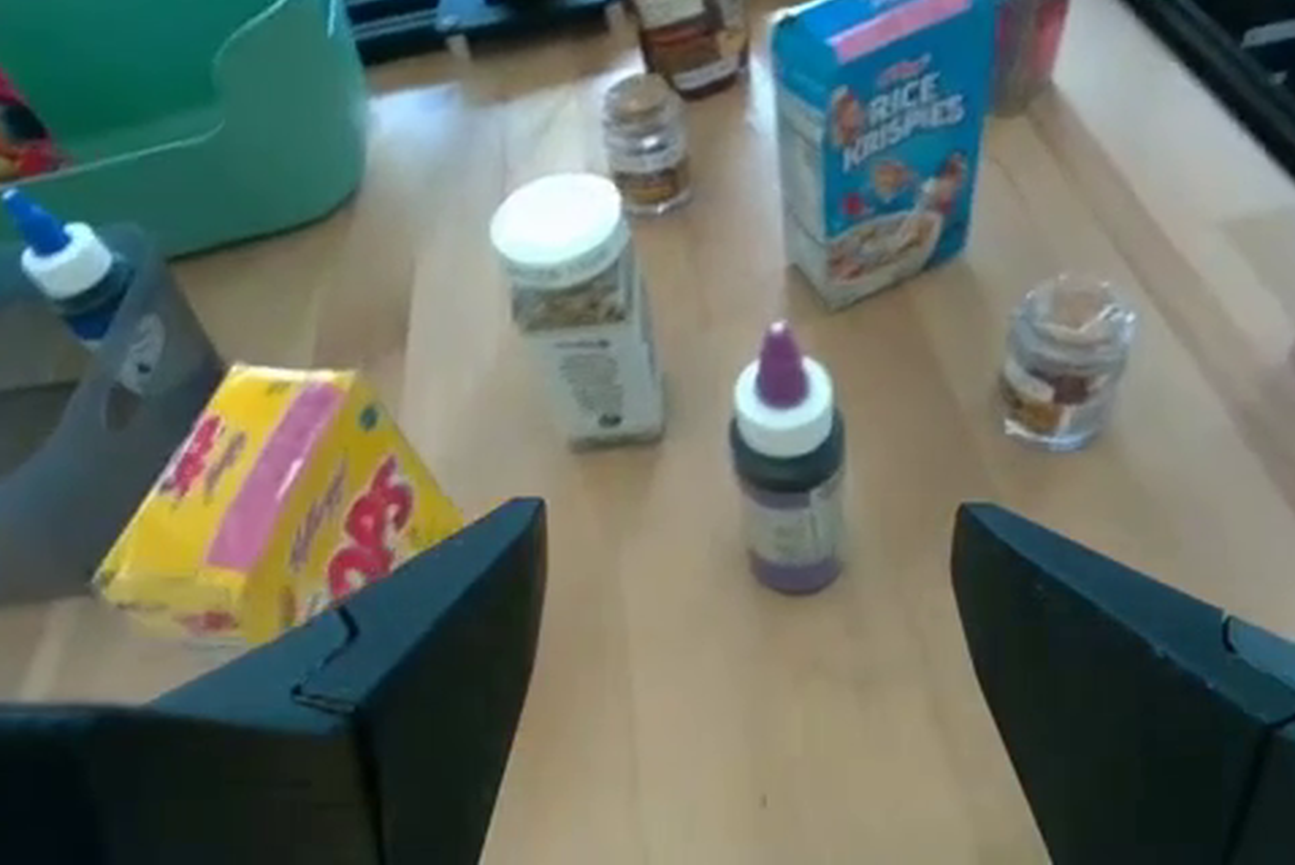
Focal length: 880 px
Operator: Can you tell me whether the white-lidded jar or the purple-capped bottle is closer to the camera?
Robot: the purple-capped bottle
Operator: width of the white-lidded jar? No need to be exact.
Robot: 5 cm
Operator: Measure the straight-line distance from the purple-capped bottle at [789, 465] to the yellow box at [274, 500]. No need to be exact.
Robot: 14 cm
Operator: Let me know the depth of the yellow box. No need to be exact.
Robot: 22 cm
